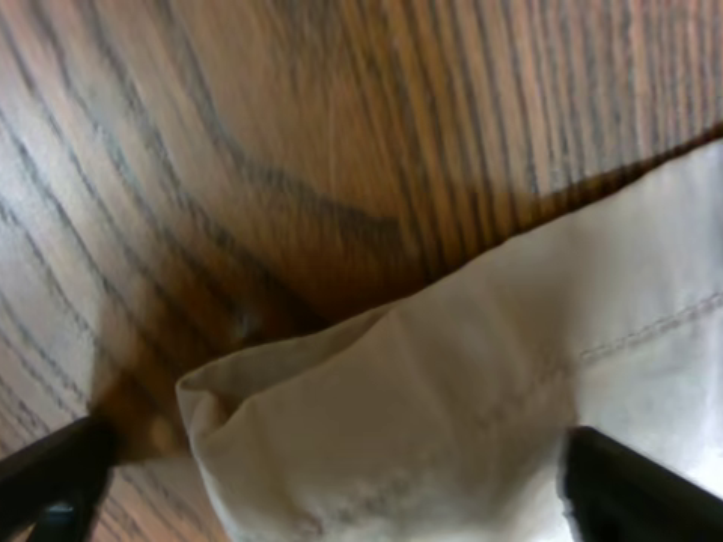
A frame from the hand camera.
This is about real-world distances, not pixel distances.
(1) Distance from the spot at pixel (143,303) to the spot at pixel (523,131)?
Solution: 2.7 in or so.
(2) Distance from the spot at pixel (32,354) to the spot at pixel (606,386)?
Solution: 4.3 in or so.
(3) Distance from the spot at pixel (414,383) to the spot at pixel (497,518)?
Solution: 1.4 in or so.
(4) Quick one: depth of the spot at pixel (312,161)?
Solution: About 3.1 in.
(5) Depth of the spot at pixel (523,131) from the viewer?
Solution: 3.1 in from the camera.
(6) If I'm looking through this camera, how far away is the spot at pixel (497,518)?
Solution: Roughly 3.8 in from the viewpoint.
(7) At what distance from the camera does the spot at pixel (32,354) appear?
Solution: Depth: 3.4 in.
